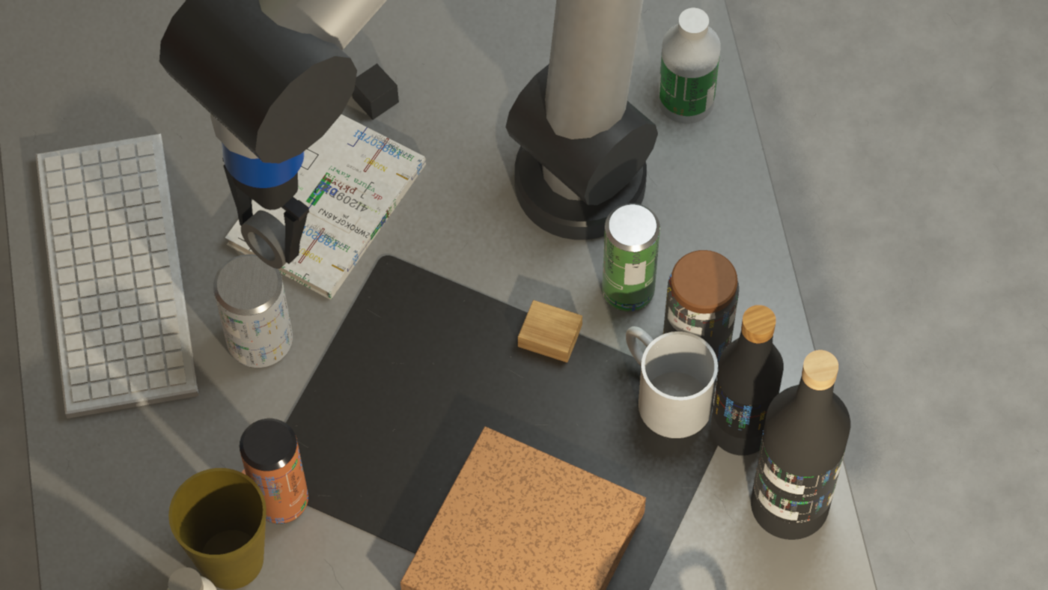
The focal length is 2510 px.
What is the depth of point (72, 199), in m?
2.56
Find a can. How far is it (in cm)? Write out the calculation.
Location: (253, 311)
Edges: (221, 319), (286, 303)
Apparent size = √((286 - 221)² + (319 - 303)²) = 67 px
True size ≈ 6.4 cm
Depth = focal length × true size / apparent size = 2510 × 6.4 / 67 = 239.8 cm
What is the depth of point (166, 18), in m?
2.68
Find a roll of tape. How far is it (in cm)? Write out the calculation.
Location: (266, 238)
Edges: (248, 219), (284, 255)
Apparent size = √((284 - 248)² + (255 - 219)²) = 51 px
True size ≈ 4.3 cm
Depth = focal length × true size / apparent size = 2510 × 4.3 / 51 = 211.6 cm
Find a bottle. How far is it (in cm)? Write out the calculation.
Location: (801, 452)
Edges: (762, 436), (843, 452)
Apparent size = √((843 - 762)² + (452 - 436)²) = 83 px
True size ≈ 7.4 cm
Depth = focal length × true size / apparent size = 2510 × 7.4 / 83 = 223.8 cm
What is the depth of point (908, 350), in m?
3.19
